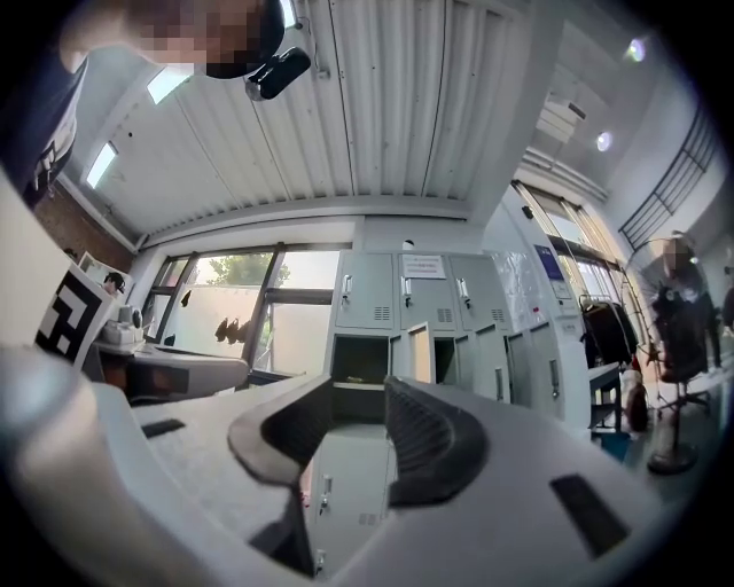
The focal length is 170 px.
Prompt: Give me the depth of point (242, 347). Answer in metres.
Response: It's about 1.463 m away.

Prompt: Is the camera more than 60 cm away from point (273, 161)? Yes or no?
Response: Yes.

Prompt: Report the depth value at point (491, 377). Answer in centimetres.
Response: It's roughly 45.3 cm from the lens.

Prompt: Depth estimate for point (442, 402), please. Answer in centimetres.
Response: Estimated at 6.6 cm.

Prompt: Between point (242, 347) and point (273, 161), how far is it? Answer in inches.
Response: It's about 72.3 in.

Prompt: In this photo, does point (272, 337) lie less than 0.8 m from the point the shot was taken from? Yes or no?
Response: No.

